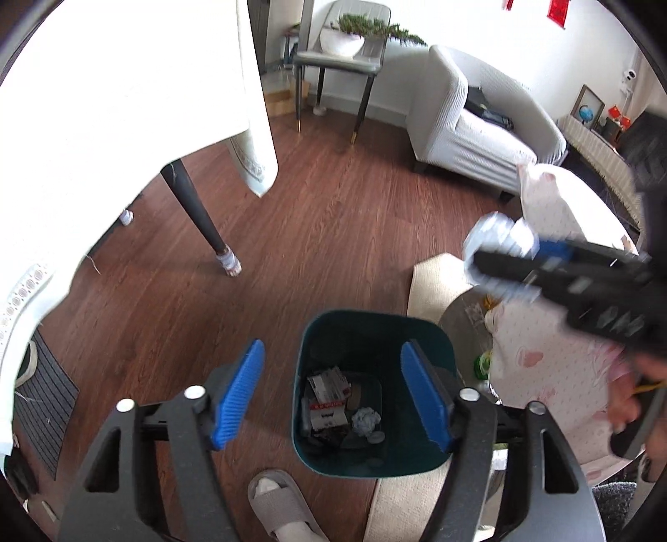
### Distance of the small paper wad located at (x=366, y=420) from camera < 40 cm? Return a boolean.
false

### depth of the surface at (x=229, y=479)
I'd say 39.6 cm.

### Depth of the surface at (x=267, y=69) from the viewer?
197.7 cm from the camera.

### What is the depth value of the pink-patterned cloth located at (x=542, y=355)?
It's 19.4 cm away.

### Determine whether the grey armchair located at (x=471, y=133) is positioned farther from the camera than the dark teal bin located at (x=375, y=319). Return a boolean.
true

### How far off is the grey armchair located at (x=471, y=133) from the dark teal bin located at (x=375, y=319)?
Looks like 93.2 cm.

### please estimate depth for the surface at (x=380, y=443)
The surface at (x=380, y=443) sits about 46.5 cm away.

